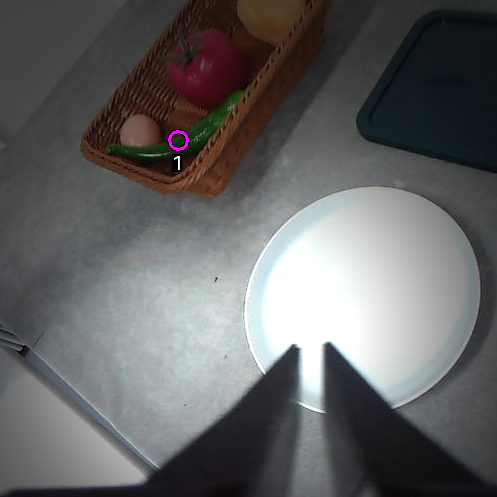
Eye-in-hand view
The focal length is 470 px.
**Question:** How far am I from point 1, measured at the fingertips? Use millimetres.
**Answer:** 425 mm

